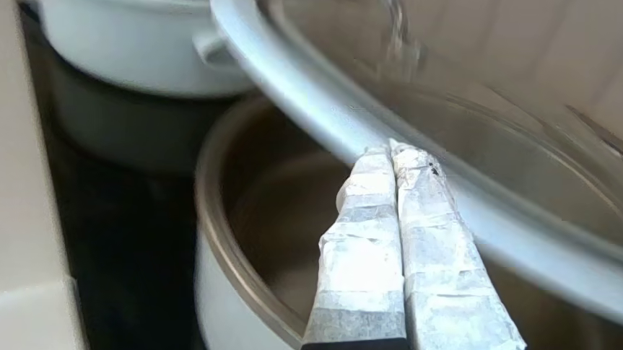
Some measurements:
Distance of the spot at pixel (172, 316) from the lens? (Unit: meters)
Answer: 0.331 m
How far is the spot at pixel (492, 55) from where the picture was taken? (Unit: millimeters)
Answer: 504 mm
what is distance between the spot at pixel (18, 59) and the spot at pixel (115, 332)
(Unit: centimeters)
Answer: 40.4 cm
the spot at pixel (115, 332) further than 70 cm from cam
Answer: No
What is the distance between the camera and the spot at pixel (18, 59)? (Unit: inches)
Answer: 22.4 in
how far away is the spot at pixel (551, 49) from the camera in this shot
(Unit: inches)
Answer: 17.4 in
